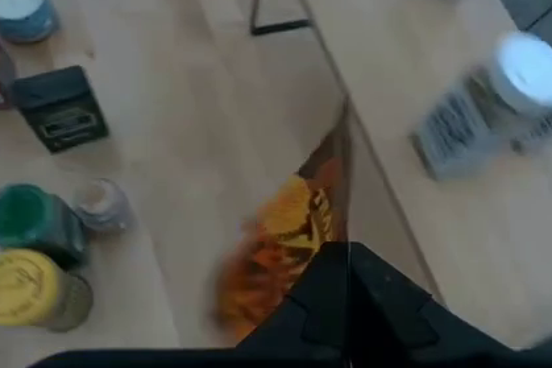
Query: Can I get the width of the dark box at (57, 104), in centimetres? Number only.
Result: 5.7
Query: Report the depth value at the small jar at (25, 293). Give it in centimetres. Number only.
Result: 27.3
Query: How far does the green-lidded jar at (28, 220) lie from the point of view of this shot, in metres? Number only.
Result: 0.290
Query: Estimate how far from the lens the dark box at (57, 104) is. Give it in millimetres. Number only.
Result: 354
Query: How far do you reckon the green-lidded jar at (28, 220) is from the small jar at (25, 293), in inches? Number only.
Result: 1.9
